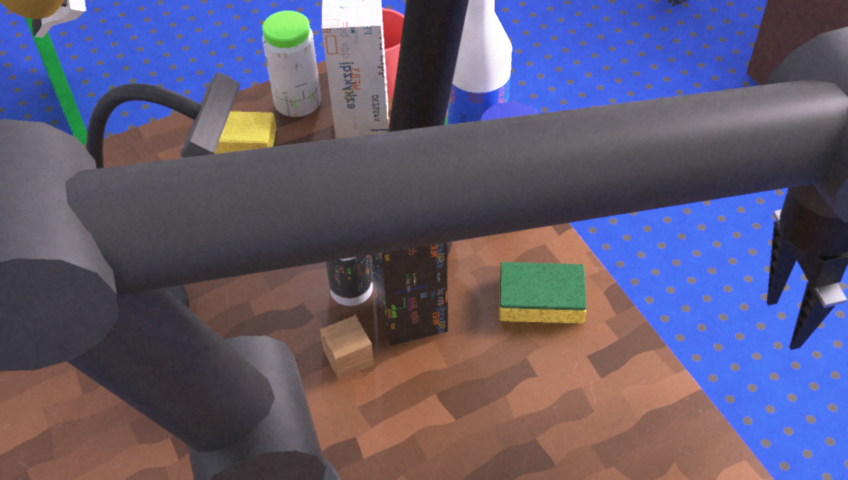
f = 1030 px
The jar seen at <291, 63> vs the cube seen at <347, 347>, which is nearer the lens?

The cube

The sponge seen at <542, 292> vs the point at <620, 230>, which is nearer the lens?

The sponge seen at <542, 292>

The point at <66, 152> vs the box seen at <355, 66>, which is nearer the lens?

The point at <66, 152>

